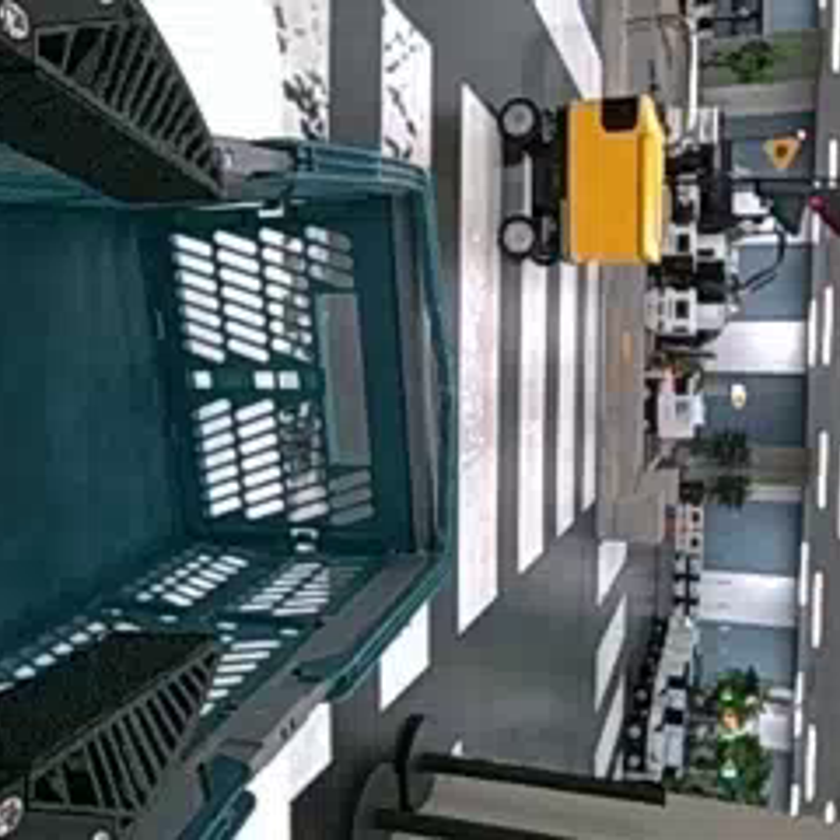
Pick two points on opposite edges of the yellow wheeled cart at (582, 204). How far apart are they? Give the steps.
Physical size ≈ 69.4 cm
Edge pixels: (580, 104), (584, 262)
Apparent size = √((584 − 580)² + (262 − 104)²) = 158 px
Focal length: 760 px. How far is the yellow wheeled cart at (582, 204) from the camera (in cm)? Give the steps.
Depth = focal length × physical size / apparent size = 760 × 69.4 / 158 = 333.8 cm
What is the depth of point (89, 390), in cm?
35.4
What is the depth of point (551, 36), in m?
4.417
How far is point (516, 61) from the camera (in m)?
3.746
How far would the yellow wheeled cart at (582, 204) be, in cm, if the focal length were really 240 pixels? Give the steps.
Depth = focal length × physical size / apparent size = 240 × 69.4 / 158 = 105.4 cm
